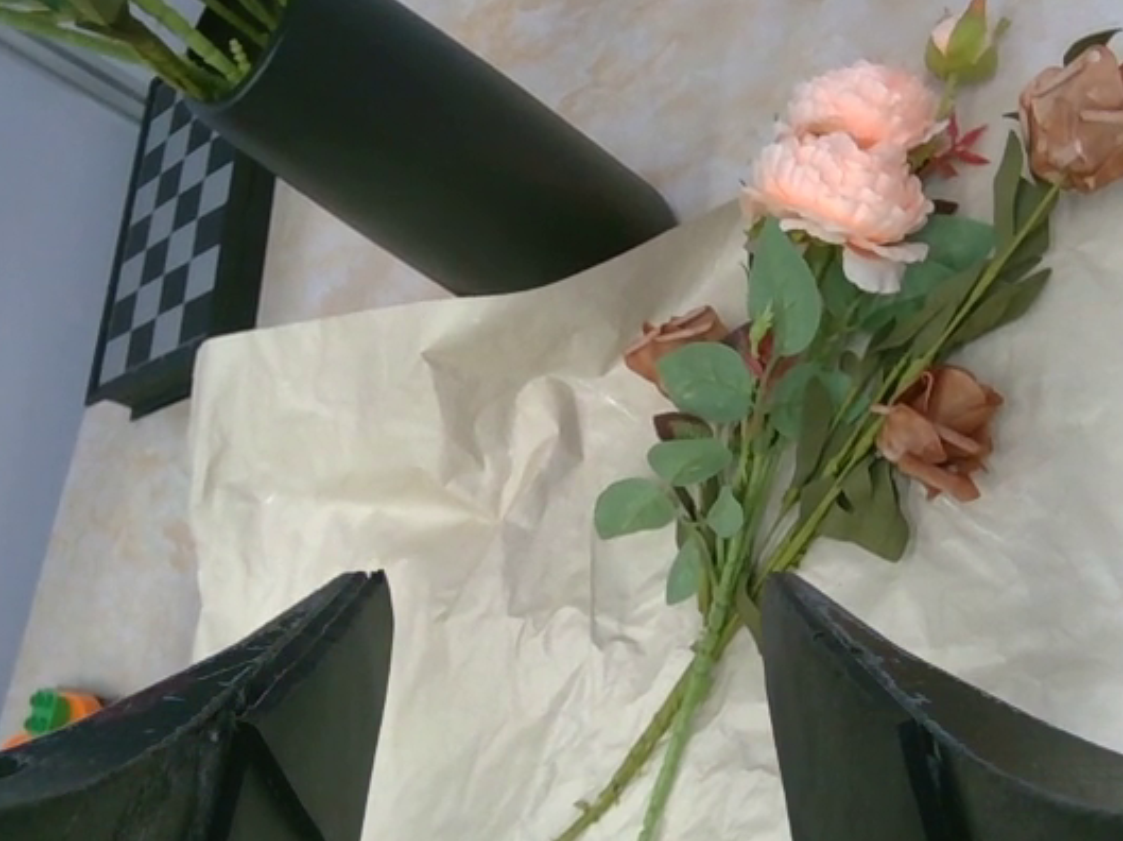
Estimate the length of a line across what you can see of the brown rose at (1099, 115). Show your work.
Actual size ≈ 4.1 cm
Opposite edges: (1078, 58), (1122, 178)
Size in the image = √((1122 − 1078)² + (178 − 58)²) = 128 px
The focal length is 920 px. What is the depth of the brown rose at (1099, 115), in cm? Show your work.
Depth = focal length × actual size ÷ size in the image = 920 × 4.1 ÷ 128 = 29.5 cm
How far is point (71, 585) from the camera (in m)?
0.724
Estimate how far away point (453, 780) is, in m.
0.435
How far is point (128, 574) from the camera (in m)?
0.674
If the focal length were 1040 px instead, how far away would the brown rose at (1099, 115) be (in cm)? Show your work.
Depth = focal length × actual size ÷ size in the image = 1040 × 4.1 ÷ 128 = 33.3 cm
